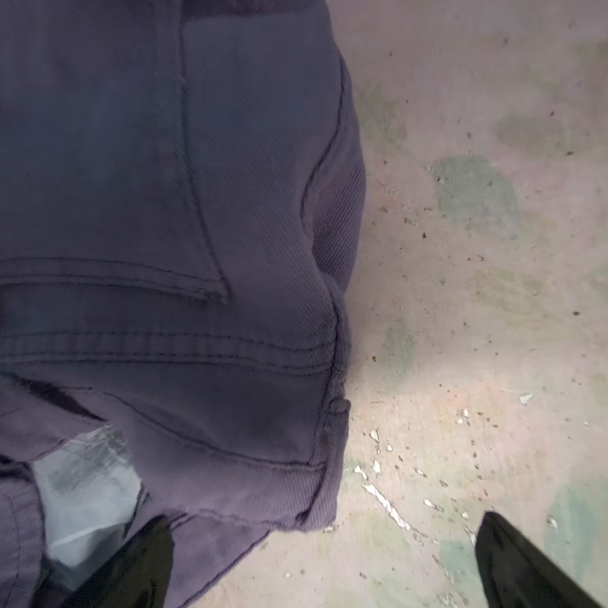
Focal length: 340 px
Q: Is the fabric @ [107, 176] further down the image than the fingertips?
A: no
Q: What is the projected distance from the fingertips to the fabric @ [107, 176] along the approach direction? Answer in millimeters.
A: 63mm
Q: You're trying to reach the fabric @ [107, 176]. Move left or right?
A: left
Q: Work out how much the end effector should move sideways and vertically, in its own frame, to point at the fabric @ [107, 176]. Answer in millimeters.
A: left by 71mm, up by 79mm
